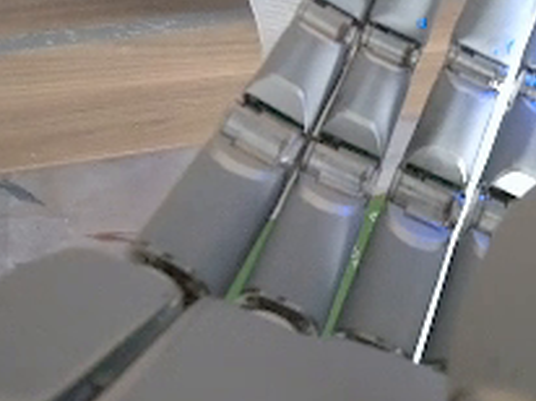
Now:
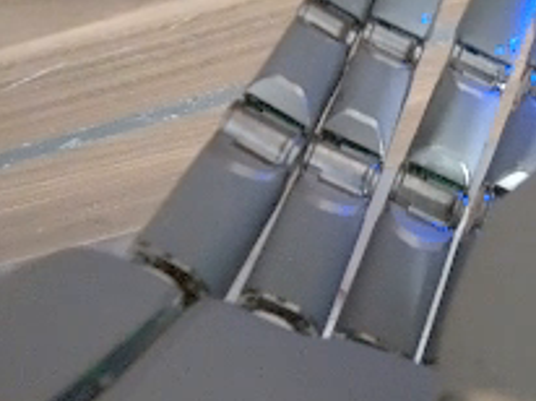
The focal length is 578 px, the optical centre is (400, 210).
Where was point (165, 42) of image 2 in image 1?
out of view
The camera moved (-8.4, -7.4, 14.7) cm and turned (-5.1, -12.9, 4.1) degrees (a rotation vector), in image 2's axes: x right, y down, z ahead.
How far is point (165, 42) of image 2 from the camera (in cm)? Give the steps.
In image 1: out of view, so can't triangulate
Estimated depth ≈ 22.0 cm
